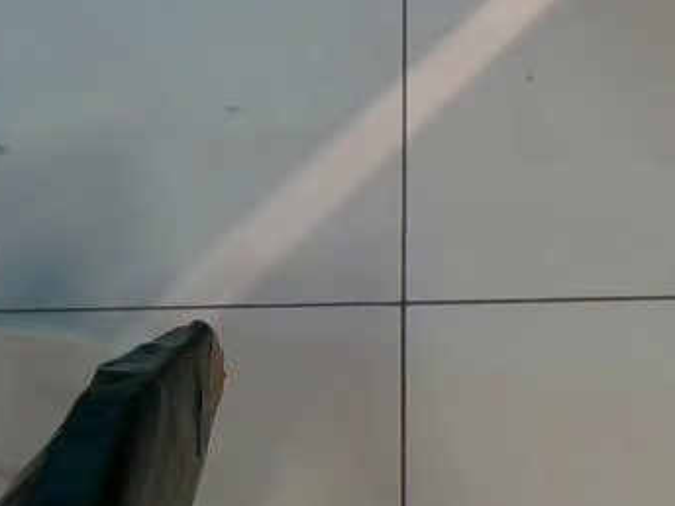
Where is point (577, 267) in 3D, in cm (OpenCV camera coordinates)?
(21.5, 1.3, 69.4)

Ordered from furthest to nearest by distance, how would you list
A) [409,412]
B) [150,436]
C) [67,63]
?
[67,63], [409,412], [150,436]

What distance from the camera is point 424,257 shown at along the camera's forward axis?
28.41 inches

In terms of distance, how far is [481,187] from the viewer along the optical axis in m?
0.729

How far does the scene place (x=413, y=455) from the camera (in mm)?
677

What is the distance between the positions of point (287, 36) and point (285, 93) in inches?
2.47

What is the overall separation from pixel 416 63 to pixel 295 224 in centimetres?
19.8

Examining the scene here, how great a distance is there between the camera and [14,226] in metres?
0.832

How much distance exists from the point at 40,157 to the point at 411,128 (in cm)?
39.1

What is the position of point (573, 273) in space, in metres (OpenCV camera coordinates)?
(0.211, 0.018, 0.693)

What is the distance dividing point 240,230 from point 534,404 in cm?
32.1

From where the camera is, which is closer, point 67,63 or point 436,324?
point 436,324

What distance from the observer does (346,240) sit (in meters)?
0.742

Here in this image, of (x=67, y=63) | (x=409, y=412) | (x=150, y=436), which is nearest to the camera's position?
(x=150, y=436)

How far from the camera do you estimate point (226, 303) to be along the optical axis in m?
0.756

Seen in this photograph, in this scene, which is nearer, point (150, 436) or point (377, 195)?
point (150, 436)

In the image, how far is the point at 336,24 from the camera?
2.630ft

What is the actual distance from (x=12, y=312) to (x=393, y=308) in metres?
0.389

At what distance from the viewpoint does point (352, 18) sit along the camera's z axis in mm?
799

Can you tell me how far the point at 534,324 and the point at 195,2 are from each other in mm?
484

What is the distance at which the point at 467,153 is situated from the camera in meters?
0.740

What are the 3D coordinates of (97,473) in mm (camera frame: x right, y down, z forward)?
(-22, 20, 72)
